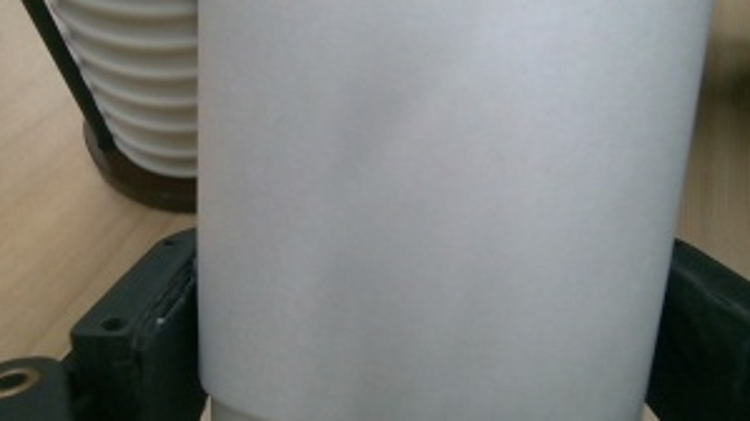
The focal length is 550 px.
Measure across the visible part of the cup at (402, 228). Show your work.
Real size ≈ 6.0 cm
Edge pixels: (199, 228), (673, 228)
Apparent size = 673 − 199 = 474 px
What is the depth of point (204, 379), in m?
0.075
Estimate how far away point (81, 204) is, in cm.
23.2
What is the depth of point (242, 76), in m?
0.062
